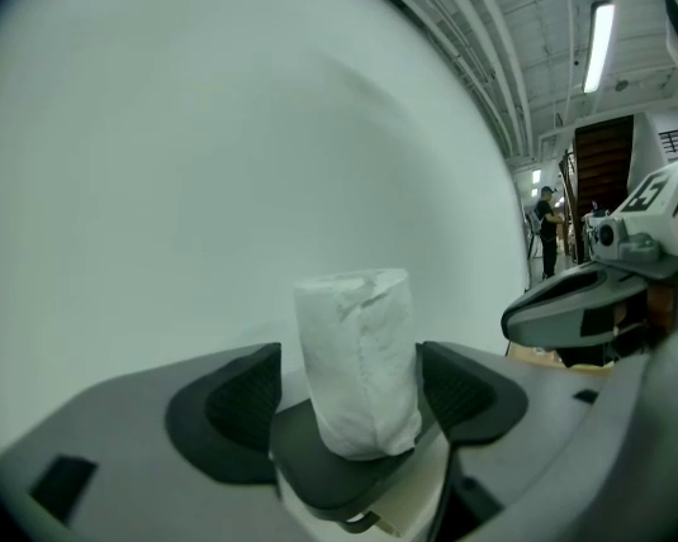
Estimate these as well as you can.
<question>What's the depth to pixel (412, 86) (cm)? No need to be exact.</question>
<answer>About 34 centimetres.</answer>
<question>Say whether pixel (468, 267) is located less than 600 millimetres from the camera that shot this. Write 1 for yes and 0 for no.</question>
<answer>1</answer>
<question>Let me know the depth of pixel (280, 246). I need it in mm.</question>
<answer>Close to 145 millimetres.</answer>
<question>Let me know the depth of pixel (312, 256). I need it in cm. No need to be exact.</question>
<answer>It's about 16 centimetres away.</answer>
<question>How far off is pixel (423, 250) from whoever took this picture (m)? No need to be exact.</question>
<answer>Somewhere near 0.27 metres.</answer>
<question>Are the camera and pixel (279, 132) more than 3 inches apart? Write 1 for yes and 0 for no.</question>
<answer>1</answer>
